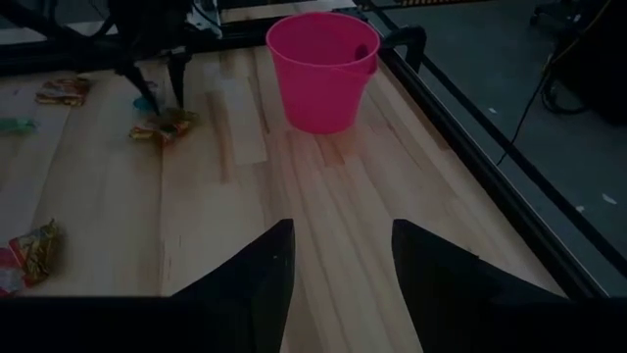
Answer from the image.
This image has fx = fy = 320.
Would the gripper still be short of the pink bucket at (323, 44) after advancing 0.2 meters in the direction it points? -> yes
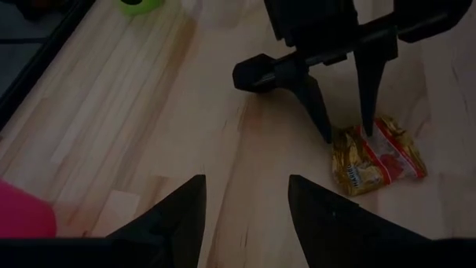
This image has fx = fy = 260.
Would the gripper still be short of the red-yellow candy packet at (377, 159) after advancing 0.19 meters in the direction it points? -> no
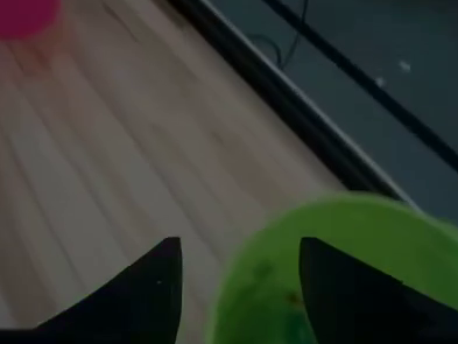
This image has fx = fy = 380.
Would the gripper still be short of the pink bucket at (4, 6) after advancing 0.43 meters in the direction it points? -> no
